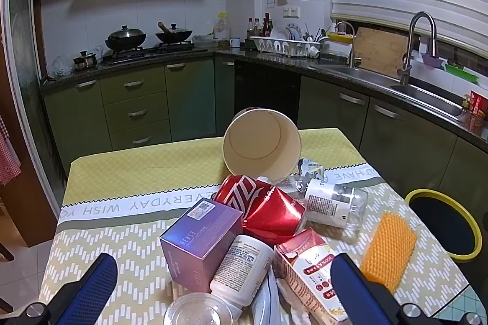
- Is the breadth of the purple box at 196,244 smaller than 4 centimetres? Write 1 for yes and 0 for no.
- 0
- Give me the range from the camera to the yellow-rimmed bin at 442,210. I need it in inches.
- 18.3 inches
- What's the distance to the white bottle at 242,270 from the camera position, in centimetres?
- 24.9 centimetres
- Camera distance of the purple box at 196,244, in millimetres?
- 240 millimetres
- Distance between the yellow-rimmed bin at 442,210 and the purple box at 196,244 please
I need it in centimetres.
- 61.5 centimetres
